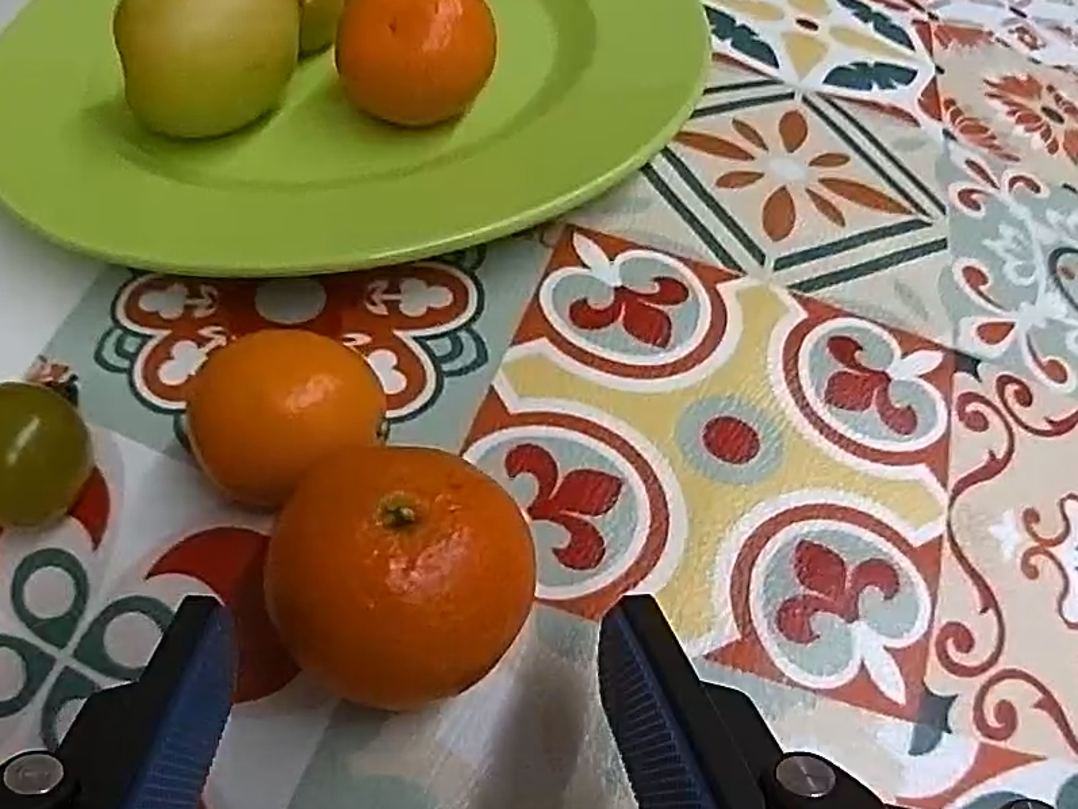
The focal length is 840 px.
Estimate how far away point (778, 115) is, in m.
0.218
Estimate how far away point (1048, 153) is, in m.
0.213
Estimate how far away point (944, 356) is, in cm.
16.8
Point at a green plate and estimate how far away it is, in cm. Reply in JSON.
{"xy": [603, 46], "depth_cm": 21.8}
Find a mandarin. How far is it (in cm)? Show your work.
Location: (401, 566)
Opposite edges: (288, 502), (508, 648)
Apparent span = √((508 - 288)² + (648 - 502)²) = 264 px
Actual span ≈ 3.9 cm
Distance = focal length × actual span / apparent span = 840 × 3.9 / 264 = 12.4 cm
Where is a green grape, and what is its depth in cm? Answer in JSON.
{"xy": [16, 443], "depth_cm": 14.0}
